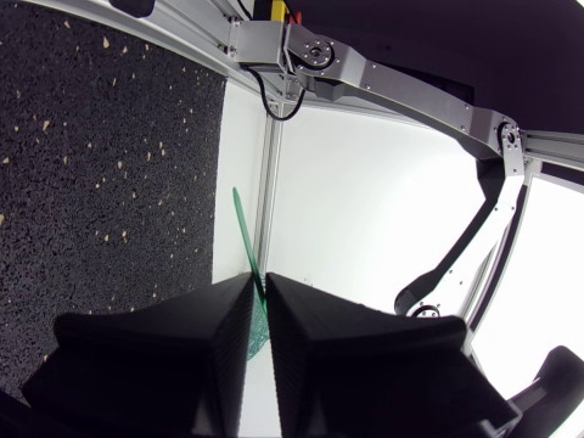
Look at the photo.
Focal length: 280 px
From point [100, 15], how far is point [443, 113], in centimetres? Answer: roughly 37 cm
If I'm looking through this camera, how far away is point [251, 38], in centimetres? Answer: roughly 28 cm
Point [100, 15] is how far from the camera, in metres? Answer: roughly 0.10 m
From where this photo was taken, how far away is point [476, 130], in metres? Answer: roughly 0.29 m
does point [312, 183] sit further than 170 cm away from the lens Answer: no
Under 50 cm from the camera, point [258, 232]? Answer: no
